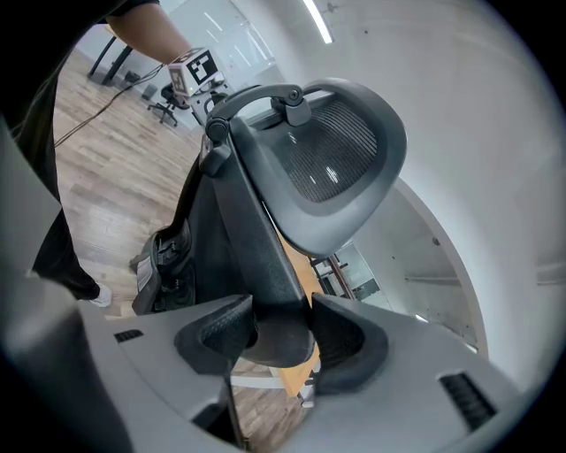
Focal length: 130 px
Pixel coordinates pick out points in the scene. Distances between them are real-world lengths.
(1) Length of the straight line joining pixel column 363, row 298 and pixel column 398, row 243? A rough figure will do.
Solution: approximately 347 cm
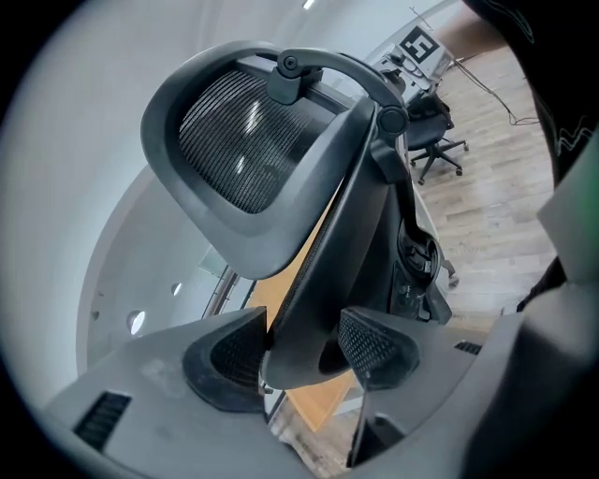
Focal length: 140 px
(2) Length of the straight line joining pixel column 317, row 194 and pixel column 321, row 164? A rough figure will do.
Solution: approximately 3 cm
